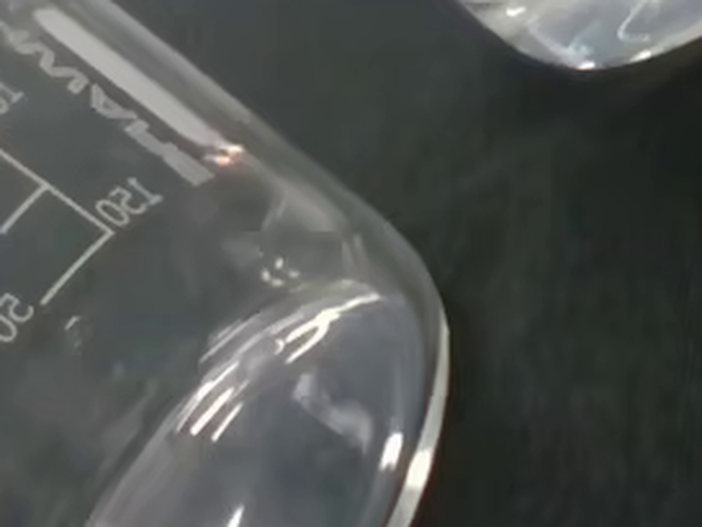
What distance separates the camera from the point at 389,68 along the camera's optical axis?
18.8 cm

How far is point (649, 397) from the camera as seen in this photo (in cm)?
11.0

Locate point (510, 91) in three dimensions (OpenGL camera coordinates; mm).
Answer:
(16, 17, -158)

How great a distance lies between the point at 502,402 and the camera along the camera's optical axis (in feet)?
0.407

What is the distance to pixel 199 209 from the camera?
0.155 m

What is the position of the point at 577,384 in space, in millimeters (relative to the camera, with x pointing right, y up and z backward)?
(17, -9, -118)

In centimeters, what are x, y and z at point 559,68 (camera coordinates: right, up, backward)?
(2.0, 1.9, -15.2)

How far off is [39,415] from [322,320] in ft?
0.100

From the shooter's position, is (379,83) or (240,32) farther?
(240,32)

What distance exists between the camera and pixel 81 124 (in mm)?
150

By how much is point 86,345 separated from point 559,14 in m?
0.059

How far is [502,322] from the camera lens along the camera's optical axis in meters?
0.131

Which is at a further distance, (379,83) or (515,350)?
(379,83)

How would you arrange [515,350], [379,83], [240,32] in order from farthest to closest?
[240,32] → [379,83] → [515,350]

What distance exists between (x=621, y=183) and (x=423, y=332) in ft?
0.070

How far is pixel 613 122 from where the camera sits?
0.453ft

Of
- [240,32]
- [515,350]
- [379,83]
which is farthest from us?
[240,32]

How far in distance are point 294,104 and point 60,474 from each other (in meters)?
0.068

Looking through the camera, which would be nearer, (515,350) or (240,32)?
(515,350)

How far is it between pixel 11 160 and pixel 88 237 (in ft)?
0.036

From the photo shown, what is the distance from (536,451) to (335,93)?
8.9cm

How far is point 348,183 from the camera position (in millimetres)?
176

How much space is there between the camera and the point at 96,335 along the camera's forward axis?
15.9 cm
